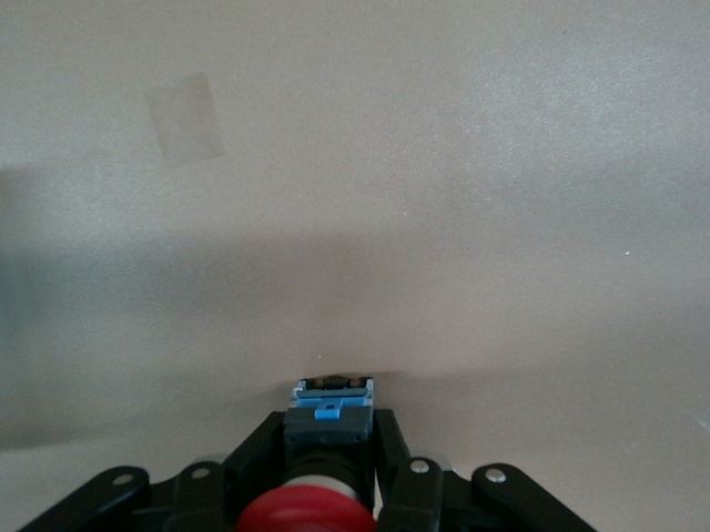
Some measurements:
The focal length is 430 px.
[request] what depth is pixel (93, 323) at
[m]
[reply] Measured from the camera, pixel (93, 323) is 0.168 meters away.
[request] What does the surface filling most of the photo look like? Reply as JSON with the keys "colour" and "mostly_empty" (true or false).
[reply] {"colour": "greyish beige", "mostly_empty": true}
[request] Depth of pixel (141, 368) from the viewer, in m?
[reply] The depth of pixel (141, 368) is 0.171 meters.
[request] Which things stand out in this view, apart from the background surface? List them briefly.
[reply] Red rounded cap, black-and-blue block, black gripper parts, faint four-sided patch
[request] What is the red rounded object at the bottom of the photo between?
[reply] The black gripper parts
[request] please estimate depth for the red button located at (305, 511)
[m]
[reply] Relative to the camera, the red button located at (305, 511) sits at a depth of 0.099 meters.
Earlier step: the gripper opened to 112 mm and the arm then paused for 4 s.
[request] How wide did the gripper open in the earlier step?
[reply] The gripper opened to 112 mm.
